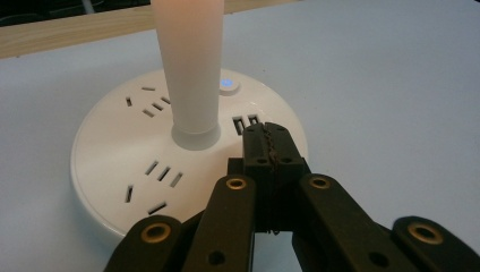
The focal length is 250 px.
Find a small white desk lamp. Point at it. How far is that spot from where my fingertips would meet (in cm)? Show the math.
Where the fingertips would meet: pixel (261, 152), depth ~ 11.4 cm
Small white desk lamp: pixel (159, 138), depth ~ 12.0 cm
Ahead = object depth - fingertip depth = 12.0 - 11.4 = 0.6 cm
Right of the fingertips ~ -4.9 cm
Down from the fingertips ~ -0.6 cm
Distance = sqrt(ahead**2 + right**2 + down**2) = sqrt(0.6**2 + (-4.9)**2 + (-0.6)**2) = 5.0 cm
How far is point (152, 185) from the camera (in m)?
0.104
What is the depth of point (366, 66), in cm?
23.4
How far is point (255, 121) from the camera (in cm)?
13.4
